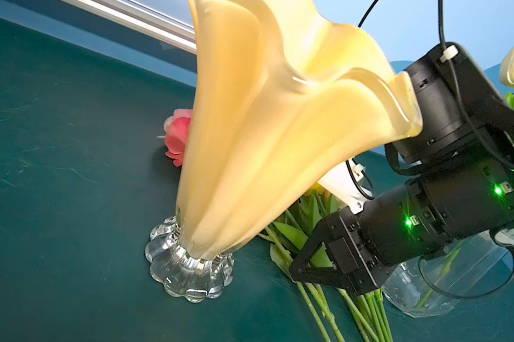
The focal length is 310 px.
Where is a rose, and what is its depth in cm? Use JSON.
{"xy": [177, 125], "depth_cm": 34.8}
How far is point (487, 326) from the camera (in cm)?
45.0
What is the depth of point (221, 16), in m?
0.149
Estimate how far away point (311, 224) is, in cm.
36.3
